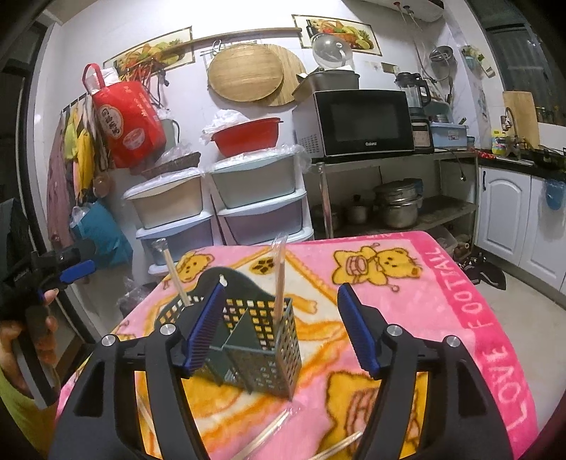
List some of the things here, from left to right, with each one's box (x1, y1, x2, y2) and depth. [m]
1. blue bag: [71, 200, 133, 270], 0.870 m
2. red shopping bag: [82, 63, 166, 168], 0.683 m
3. pink patterned blanket: [115, 232, 537, 460], 0.371 m
4. plastic storage bin: [123, 168, 203, 229], 0.722 m
5. plastic storage bin: [136, 211, 214, 265], 0.782 m
6. dark green plastic basket: [155, 267, 301, 399], 0.194 m
7. round wooden cutting board: [208, 44, 283, 102], 0.864 m
8. plastic storage bin: [211, 153, 295, 208], 0.737 m
9. red plastic basin: [212, 117, 282, 157], 0.736 m
10. plastic storage bin: [218, 189, 306, 245], 0.817 m
11. round wooden cutting board: [258, 44, 306, 106], 0.903 m
12. black microwave oven: [292, 90, 414, 163], 0.713 m
13. stainless steel pot: [292, 69, 360, 102], 0.670 m
14. stainless steel pot: [311, 205, 344, 232], 1.084 m
15. stainless steel pot: [346, 195, 372, 225], 1.052 m
16. stainless steel pot: [374, 179, 419, 205], 0.861 m
17. stainless steel pot: [379, 196, 422, 229], 0.886 m
18. black blender: [395, 72, 434, 154], 0.760 m
19. plastic storage bin: [427, 225, 458, 257], 1.032 m
20. plastic storage bin: [431, 122, 468, 148], 0.878 m

